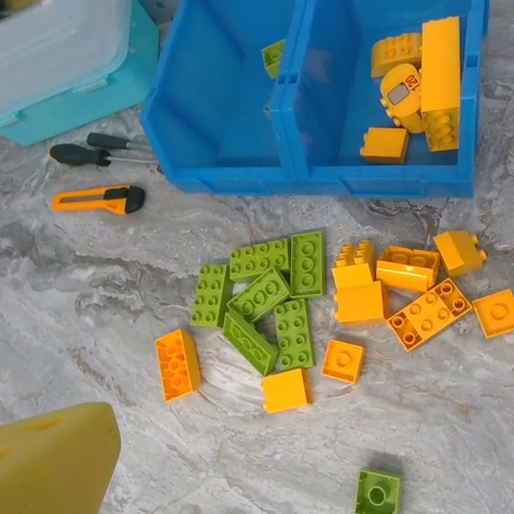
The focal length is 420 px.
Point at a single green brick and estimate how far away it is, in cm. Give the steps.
Pixel: (376, 494)
Edge pixels: (357, 492), (400, 496)
Size in the image = sqrt((400 - 357)**2 + (496 - 492)**2) = 43 px
Real size ~ 3.3 cm
Distance = focal length * real size / size in the image = 420 * 3.3 / 43 = 32.2 cm
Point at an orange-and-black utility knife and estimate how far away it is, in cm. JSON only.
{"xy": [97, 199], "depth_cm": 53.1}
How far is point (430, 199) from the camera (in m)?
0.395
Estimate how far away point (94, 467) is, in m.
0.085
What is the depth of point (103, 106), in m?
0.573
